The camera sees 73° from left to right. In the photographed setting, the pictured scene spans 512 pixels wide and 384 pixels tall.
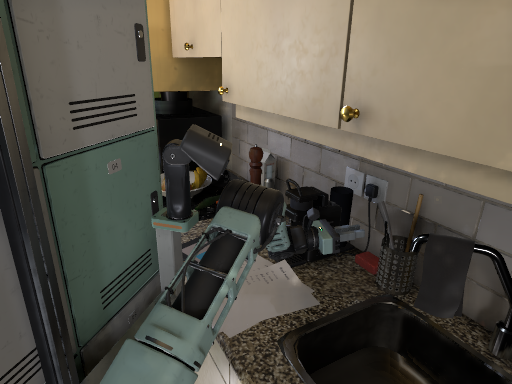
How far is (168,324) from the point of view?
0.435m

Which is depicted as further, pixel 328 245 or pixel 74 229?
pixel 328 245

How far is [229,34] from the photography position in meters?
1.122

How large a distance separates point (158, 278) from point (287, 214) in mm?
476

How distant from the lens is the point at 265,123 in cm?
105.8

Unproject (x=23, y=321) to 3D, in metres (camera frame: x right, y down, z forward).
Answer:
(-0.289, 0.161, 0.429)

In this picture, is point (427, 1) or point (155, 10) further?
point (155, 10)

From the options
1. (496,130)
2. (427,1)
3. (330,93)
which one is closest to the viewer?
(496,130)

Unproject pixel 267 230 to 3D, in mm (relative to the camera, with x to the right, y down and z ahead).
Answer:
(19, 64, 572)

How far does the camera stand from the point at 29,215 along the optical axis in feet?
1.261

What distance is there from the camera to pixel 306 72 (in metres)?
0.809

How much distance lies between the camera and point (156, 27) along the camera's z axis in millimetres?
1618

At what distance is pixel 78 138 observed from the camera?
0.481 meters

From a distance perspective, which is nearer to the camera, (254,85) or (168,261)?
(168,261)

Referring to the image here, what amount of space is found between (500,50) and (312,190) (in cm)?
67.8

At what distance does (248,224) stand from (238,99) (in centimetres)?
69.2

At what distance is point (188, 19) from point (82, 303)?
49.55 inches

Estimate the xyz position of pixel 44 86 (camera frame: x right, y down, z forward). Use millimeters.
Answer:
(-257, -128, 419)

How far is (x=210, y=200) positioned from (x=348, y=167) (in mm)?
640

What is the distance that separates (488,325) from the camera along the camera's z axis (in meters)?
0.849

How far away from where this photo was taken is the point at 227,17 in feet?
3.663

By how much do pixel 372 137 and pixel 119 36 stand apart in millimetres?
477

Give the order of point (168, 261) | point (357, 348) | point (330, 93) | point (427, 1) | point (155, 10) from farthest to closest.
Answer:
1. point (155, 10)
2. point (357, 348)
3. point (330, 93)
4. point (168, 261)
5. point (427, 1)
